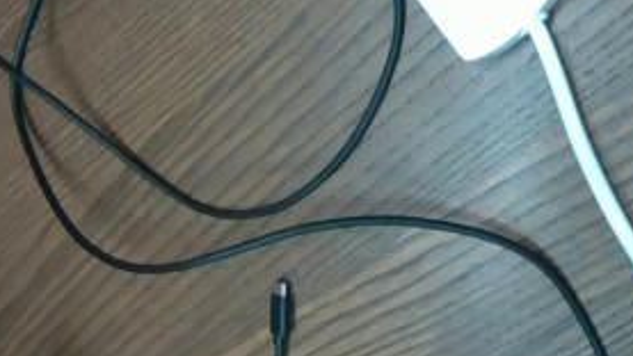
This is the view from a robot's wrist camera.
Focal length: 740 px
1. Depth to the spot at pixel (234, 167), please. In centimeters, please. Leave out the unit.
39.2
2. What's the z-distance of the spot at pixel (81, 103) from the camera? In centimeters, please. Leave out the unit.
42.5
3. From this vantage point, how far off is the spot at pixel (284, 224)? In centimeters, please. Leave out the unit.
38.4
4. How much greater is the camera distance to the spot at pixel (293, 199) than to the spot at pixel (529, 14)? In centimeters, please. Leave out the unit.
7.6
